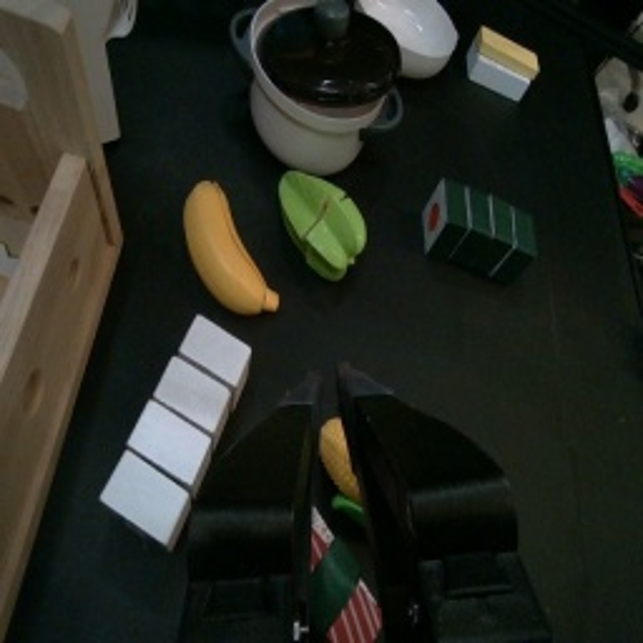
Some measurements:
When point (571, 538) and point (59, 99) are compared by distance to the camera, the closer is point (59, 99).
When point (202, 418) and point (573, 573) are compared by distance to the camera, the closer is point (202, 418).
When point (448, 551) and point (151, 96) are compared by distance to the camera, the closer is point (448, 551).
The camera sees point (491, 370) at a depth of 32.5 cm.
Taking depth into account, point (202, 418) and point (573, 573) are 27.6 cm apart.
